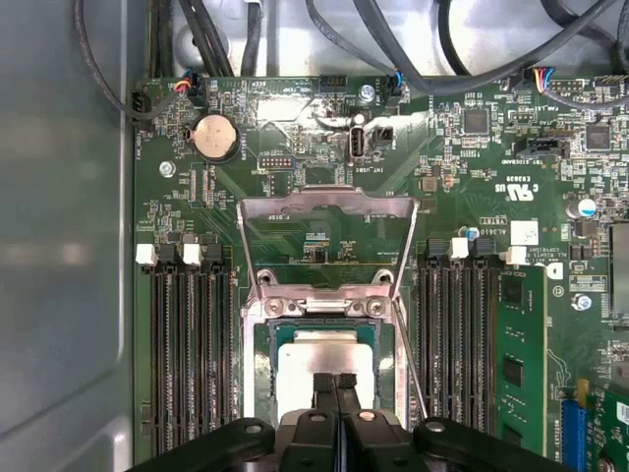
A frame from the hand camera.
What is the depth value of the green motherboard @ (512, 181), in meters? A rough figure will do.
The green motherboard @ (512, 181) sits about 0.18 m away.

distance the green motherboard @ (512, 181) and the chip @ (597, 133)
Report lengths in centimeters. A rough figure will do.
Straight line: 5 cm.

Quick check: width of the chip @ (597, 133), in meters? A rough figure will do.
The chip @ (597, 133): about 0.01 m.

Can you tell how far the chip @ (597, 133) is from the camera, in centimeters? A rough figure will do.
About 18 cm from the camera.

